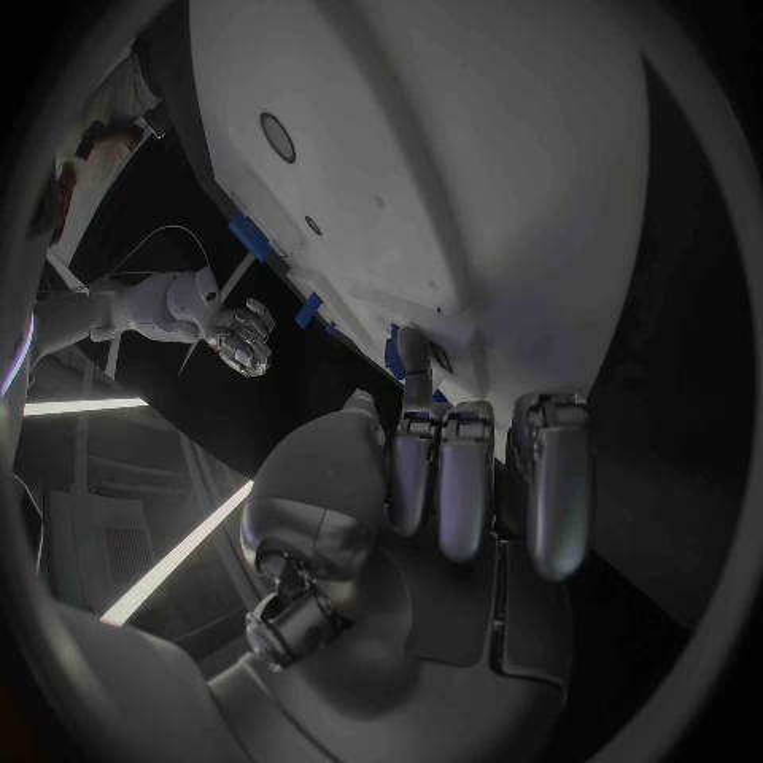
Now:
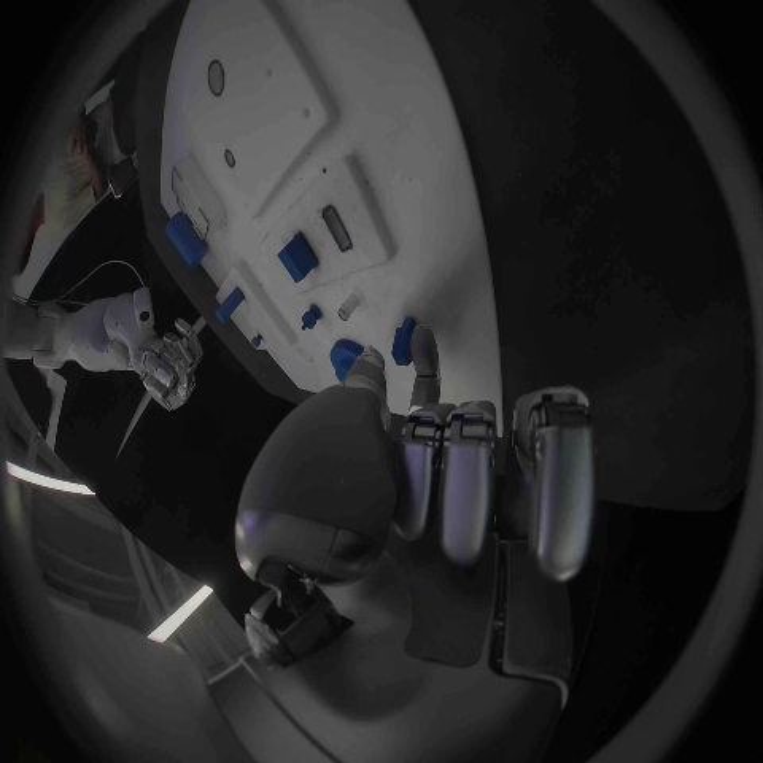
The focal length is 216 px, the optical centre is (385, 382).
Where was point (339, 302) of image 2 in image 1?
hidden
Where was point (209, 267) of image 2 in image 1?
[277, 248]
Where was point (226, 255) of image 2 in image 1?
[301, 257]
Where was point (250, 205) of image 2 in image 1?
[339, 269]
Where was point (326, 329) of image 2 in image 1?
hidden
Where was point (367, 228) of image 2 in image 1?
[472, 382]
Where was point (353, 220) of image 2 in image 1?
[460, 369]
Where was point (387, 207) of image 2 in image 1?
[494, 371]
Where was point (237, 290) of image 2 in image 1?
[315, 295]
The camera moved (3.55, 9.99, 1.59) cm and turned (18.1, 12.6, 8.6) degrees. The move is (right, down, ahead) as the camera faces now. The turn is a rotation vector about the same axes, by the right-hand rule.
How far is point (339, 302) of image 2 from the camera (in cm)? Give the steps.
In image 1: hidden, so can't triangulate
Depth by eye ≈ 17.7 cm
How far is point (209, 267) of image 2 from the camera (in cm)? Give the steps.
In image 1: (277, 248)
Lens distortion: too large to triangulate
Depth by eye ≈ 25.3 cm
